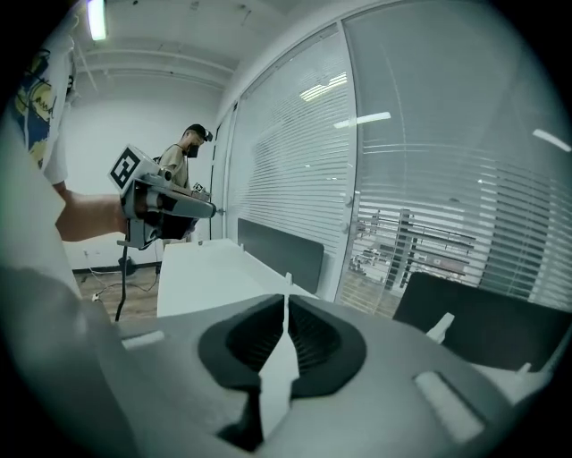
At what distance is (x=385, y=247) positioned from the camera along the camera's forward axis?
1.308 feet

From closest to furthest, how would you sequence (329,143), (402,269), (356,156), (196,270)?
(402,269), (356,156), (329,143), (196,270)

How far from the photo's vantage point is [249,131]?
3.430 ft

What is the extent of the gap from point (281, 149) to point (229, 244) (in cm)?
93.6

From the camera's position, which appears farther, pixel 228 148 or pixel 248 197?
pixel 228 148

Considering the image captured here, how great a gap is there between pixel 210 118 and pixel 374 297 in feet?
11.200

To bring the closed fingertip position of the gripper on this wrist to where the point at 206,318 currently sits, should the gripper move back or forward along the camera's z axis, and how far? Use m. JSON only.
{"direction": "back", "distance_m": 0.051}

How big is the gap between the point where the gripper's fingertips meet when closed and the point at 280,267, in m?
0.670

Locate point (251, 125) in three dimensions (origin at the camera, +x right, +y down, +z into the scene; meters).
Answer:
(-0.312, -0.922, 1.027)

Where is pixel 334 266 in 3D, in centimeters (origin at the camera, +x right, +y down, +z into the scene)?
(20.1, 15.9, 53.0)

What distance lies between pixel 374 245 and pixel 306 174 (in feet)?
1.438

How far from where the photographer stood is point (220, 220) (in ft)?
5.377

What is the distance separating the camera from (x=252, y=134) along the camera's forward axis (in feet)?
3.315

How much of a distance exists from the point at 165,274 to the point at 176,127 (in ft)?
8.988

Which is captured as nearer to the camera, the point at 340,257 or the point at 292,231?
the point at 340,257

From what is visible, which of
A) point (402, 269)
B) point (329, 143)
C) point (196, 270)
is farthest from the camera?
point (196, 270)

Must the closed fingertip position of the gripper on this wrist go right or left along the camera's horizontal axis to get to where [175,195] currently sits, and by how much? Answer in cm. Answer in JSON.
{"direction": "left", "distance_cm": 14.4}

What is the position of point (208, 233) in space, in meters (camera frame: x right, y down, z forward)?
(-1.478, 0.115, 2.366)

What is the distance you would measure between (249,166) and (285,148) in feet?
1.407

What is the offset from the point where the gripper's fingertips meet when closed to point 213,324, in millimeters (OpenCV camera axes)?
(-28, -6, -54)

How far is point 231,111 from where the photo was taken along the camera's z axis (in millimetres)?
1456

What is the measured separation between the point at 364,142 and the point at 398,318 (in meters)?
0.642

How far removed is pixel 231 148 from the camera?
4.431 feet

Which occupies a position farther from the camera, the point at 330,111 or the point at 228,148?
the point at 228,148

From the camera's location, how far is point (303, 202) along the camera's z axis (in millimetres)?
653

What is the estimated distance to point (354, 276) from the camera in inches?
18.92

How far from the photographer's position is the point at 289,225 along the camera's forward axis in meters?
0.730
